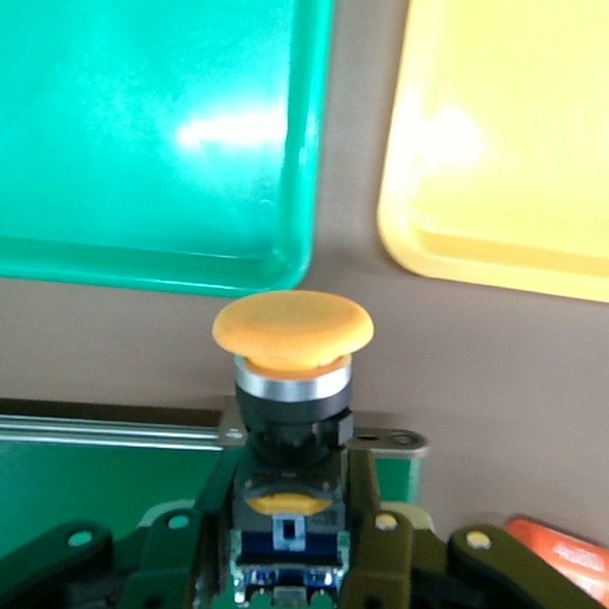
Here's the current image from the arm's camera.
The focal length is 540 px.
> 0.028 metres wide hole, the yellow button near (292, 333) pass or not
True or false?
false
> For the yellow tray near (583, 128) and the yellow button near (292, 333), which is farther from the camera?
The yellow tray is the more distant one.
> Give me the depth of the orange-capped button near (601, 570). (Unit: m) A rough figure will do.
Roughly 0.35 metres from the viewpoint.
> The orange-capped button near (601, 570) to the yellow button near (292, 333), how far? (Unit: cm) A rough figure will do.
34 centimetres
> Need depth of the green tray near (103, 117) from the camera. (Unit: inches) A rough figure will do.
I'd estimate 12 inches.
